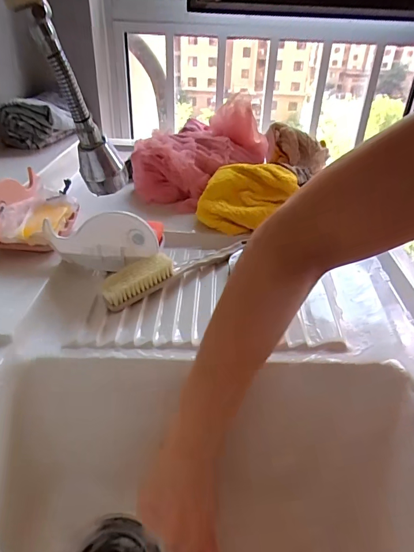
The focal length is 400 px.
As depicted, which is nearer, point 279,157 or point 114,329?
point 114,329

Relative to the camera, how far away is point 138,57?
1.12 m

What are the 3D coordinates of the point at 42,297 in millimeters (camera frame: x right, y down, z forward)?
(-187, 25, 451)

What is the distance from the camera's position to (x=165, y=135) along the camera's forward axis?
0.67m

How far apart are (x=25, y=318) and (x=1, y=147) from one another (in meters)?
0.49

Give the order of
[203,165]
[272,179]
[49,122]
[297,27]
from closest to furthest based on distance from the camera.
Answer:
[272,179] < [203,165] < [49,122] < [297,27]

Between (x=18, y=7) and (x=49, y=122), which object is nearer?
(x=18, y=7)

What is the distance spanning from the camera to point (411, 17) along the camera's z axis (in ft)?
2.61

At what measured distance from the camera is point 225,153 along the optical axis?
67.6cm

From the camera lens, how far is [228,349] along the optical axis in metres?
0.34

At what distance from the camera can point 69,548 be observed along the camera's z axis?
1.410 feet

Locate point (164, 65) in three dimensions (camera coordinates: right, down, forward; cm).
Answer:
(-12.4, -61.8, 116.1)

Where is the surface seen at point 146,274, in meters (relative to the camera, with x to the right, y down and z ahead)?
(-0.071, -0.002, 0.466)

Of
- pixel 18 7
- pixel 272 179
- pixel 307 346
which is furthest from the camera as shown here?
pixel 272 179

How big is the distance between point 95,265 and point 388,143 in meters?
0.38

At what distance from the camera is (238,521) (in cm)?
47.9

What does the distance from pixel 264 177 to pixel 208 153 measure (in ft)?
0.43

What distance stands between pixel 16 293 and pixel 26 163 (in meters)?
0.39

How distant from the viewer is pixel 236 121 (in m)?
0.72

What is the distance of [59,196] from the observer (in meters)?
0.59

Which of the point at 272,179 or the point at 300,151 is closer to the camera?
the point at 272,179

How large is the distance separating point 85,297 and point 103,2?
0.73 m

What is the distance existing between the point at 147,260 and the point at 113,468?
0.24 m
